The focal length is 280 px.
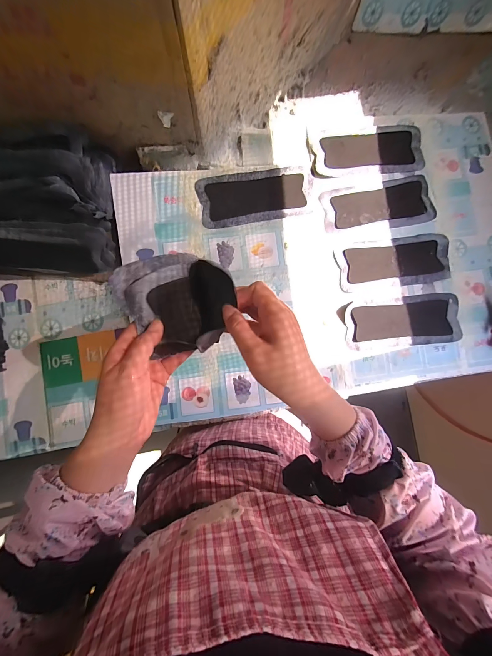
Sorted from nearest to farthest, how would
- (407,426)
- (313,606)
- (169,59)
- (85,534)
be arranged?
(313,606) → (85,534) → (169,59) → (407,426)

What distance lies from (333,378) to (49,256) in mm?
623

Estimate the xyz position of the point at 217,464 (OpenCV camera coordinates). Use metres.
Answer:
(-0.036, 0.174, 0.353)

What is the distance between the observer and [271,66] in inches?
18.67

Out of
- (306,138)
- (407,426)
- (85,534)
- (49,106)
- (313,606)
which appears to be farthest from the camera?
(407,426)

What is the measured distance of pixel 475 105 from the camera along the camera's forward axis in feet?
1.86

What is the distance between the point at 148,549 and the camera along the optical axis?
0.671 ft

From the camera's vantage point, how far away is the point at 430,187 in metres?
0.55

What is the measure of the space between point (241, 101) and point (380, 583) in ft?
2.07

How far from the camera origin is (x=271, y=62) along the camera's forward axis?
0.47 meters

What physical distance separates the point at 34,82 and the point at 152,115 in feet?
0.56

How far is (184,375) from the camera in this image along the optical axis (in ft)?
1.71

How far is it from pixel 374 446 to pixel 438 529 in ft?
0.31

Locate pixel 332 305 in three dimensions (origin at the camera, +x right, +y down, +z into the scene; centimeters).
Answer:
(16.6, -4.3, 53.0)

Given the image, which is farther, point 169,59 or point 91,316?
point 91,316

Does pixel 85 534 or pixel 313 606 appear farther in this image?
pixel 85 534

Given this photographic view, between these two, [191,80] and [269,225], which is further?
[269,225]

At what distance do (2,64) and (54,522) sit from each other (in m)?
0.58

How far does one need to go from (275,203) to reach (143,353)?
419mm

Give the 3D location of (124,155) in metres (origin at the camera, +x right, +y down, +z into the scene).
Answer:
(-0.224, -0.317, 0.511)

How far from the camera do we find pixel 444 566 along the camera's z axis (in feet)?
0.74

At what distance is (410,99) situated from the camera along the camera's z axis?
56.2 cm

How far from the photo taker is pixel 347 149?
54.3cm
